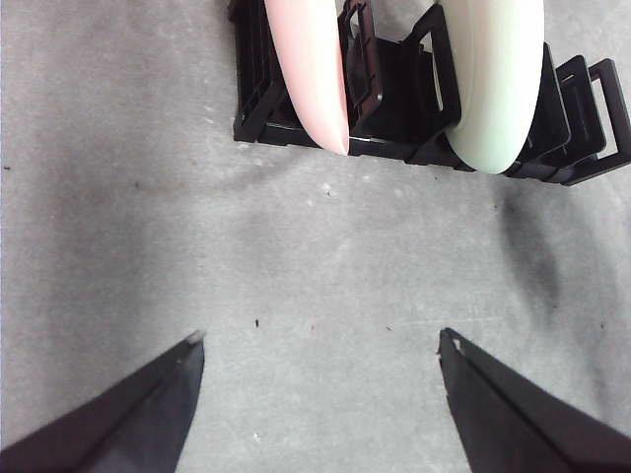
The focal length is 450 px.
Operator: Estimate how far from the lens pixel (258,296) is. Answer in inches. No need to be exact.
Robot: 13 inches
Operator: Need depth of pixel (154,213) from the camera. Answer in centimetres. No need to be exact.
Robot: 30 centimetres
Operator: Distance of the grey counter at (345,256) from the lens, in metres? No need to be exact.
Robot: 0.36 metres
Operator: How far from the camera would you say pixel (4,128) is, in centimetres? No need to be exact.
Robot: 27 centimetres
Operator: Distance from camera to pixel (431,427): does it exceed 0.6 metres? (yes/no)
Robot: no
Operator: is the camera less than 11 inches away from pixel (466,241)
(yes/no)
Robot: no
